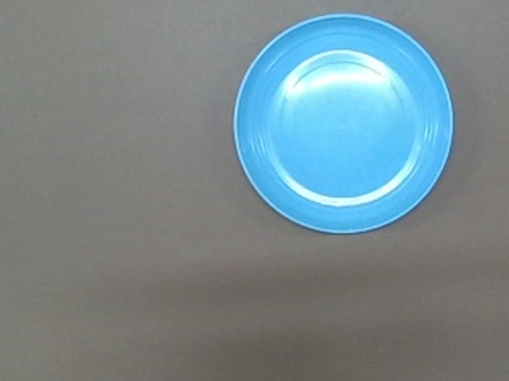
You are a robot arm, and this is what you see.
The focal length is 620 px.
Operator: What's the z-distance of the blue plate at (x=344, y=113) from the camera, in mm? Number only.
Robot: 582
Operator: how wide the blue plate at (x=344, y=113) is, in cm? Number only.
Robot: 20
